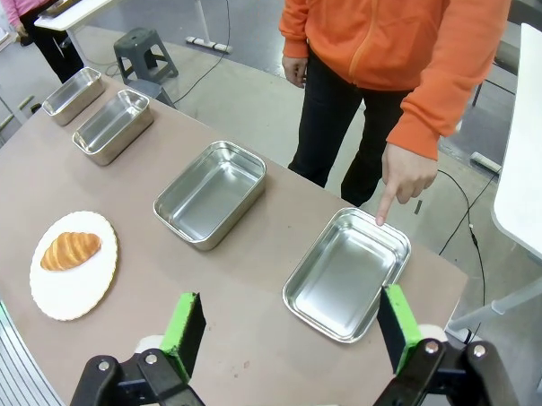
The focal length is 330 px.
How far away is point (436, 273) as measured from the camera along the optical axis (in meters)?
0.466

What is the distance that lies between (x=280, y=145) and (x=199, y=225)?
132.5 cm

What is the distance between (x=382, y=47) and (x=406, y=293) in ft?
1.600

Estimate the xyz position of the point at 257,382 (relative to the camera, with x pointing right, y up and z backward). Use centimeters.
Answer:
(-1.9, -25.4, -41.1)

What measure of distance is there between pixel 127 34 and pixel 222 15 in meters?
1.088

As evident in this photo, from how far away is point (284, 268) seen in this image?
1.635 feet

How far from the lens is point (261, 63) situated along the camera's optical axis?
7.319ft

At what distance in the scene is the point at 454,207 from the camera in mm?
1483

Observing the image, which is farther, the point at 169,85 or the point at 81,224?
the point at 169,85

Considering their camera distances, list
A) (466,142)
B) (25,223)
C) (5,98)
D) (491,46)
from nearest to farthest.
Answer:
(491,46) → (25,223) → (466,142) → (5,98)

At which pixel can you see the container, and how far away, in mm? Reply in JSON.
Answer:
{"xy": [345, 273], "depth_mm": 484}

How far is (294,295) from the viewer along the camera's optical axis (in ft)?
1.539

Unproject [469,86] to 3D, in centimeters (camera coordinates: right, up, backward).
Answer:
(29.9, 17.8, -40.3)

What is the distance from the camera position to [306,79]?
3.015 feet

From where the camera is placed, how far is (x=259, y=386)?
40.8 centimetres

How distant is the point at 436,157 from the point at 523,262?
136.9 cm

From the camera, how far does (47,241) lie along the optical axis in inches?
21.82

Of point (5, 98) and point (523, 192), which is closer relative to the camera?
point (523, 192)
